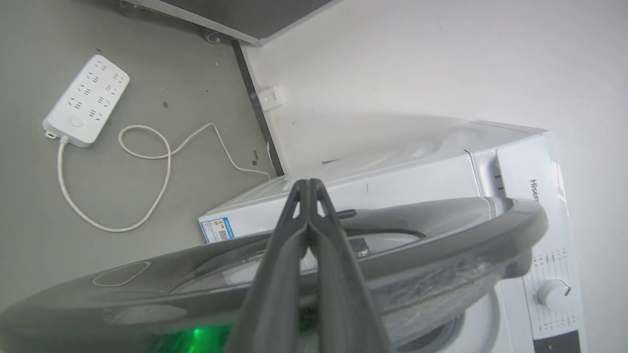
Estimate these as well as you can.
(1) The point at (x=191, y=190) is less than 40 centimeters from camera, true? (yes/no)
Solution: No.
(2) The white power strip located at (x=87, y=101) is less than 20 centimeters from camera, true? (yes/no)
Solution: No.
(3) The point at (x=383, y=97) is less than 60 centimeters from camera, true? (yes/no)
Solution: No.
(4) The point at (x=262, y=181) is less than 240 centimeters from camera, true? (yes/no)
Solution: Yes.
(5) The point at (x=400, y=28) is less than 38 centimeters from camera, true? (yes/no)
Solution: No.
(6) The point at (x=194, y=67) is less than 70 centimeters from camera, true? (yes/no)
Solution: No.
